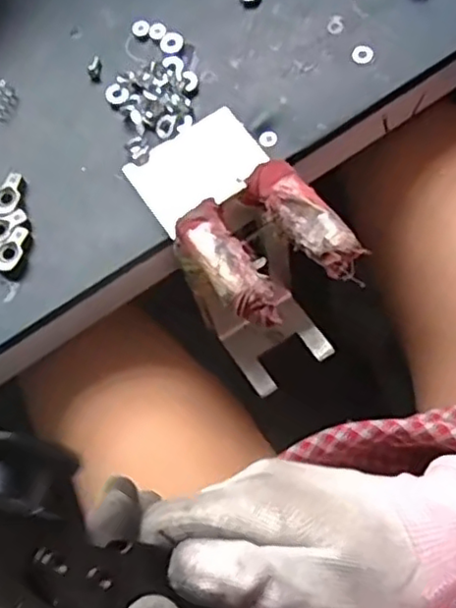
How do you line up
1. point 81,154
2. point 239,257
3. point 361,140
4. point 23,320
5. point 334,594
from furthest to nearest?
point 361,140, point 81,154, point 23,320, point 239,257, point 334,594

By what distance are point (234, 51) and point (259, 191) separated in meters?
0.125

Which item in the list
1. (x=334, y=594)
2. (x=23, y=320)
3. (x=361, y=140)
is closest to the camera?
(x=334, y=594)

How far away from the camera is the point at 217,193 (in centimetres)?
35.9

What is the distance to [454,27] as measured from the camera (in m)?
0.427

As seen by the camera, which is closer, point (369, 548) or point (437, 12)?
point (369, 548)

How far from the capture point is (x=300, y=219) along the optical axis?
1.122 feet

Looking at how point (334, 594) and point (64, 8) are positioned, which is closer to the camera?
point (334, 594)

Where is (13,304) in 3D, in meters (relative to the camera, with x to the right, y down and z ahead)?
(-0.125, 0.001, 0.373)

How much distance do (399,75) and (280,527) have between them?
0.982ft

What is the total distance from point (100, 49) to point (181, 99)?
7.7cm

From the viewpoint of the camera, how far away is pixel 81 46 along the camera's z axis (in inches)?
17.33

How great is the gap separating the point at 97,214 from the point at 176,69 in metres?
0.108

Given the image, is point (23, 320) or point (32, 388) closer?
point (23, 320)

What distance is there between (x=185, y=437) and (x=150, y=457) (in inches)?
1.12

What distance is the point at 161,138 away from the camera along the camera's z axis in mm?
403

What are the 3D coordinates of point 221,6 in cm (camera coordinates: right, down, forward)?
(-0.5, -19.4, 44.2)

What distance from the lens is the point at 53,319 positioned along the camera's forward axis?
1.242ft

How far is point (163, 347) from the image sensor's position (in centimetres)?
46.2

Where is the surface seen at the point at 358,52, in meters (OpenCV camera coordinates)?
(0.079, -0.154, 0.416)

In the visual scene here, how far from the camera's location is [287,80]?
41.5cm

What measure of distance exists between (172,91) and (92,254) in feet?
0.372

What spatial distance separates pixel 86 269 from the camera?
378 mm
